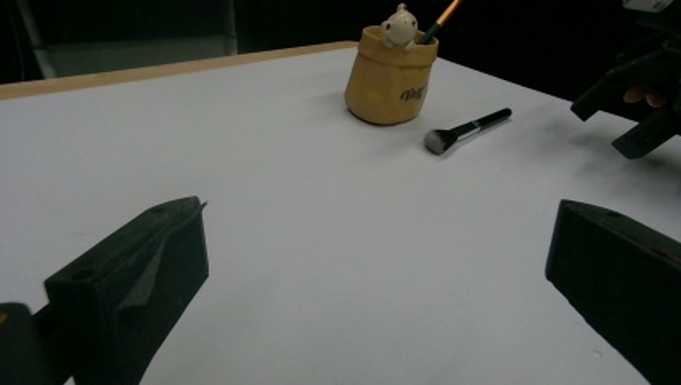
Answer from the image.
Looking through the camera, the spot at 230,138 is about 29.6 centimeters away.
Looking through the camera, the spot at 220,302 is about 16.9 centimeters away.
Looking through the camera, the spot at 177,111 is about 32.6 centimeters away.
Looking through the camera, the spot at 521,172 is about 30.8 centimeters away.
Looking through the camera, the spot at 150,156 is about 26.1 centimeters away.
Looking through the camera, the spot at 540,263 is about 21.9 centimeters away.
